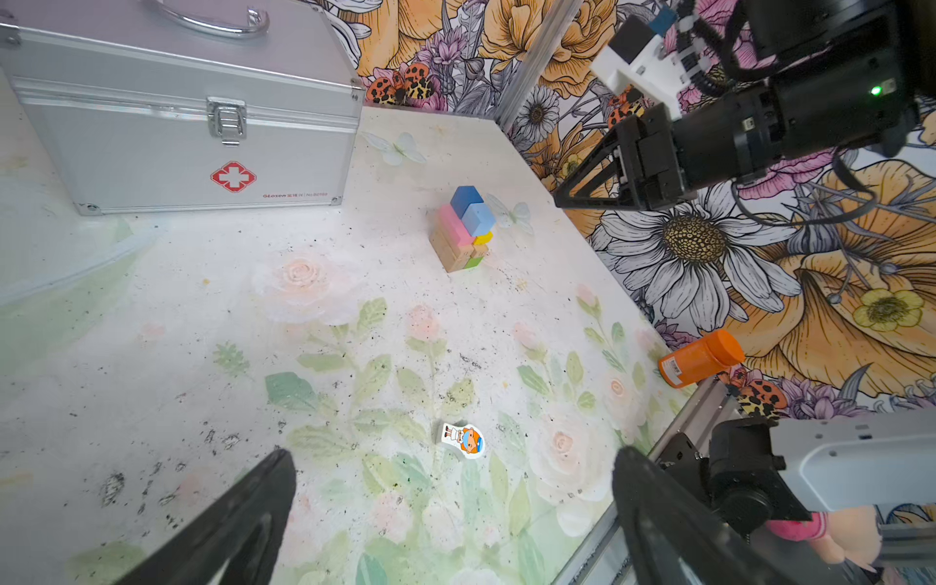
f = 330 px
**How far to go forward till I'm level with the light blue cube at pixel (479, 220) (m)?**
about 0.360 m

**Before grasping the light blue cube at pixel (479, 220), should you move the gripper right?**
yep

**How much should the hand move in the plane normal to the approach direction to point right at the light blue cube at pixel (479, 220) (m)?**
right 0.035 m, then down 0.039 m

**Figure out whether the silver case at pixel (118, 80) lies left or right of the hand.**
left

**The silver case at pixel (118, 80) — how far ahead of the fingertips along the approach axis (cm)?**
about 22.9 cm

